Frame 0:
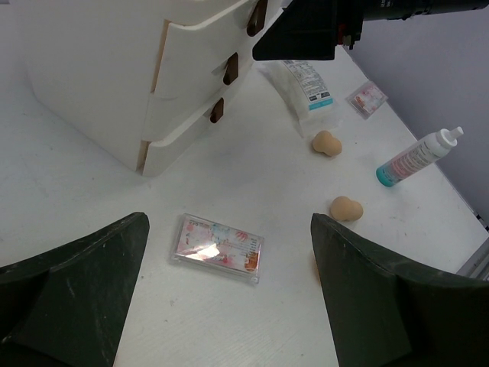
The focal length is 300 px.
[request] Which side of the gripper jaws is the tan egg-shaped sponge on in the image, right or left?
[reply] Right
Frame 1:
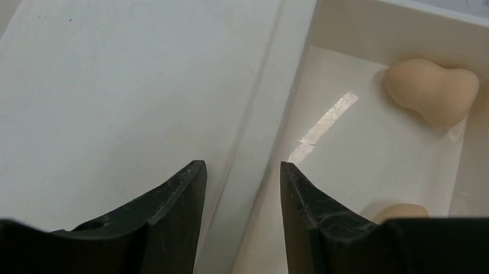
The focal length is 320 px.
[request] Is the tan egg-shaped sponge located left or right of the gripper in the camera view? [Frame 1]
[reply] Right
